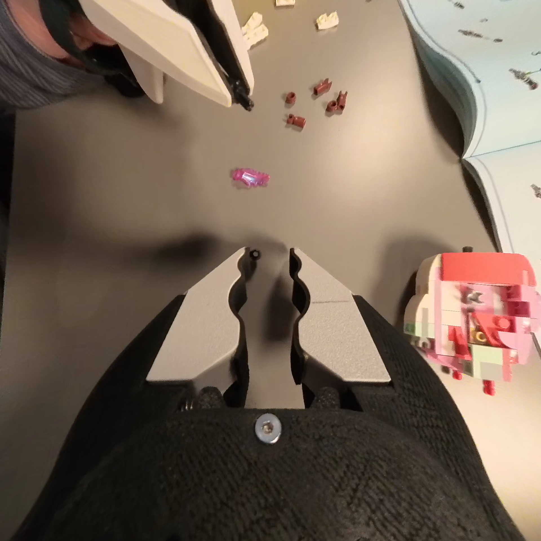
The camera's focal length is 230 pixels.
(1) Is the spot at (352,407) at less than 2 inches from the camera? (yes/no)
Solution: no
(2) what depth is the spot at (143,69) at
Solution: 11.8 centimeters
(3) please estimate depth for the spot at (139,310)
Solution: 16.1 centimeters
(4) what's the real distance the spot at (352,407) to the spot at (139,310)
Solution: 15.2 centimeters
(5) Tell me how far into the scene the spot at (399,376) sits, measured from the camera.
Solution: 6.4 centimeters
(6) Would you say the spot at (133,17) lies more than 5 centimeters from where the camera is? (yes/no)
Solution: yes
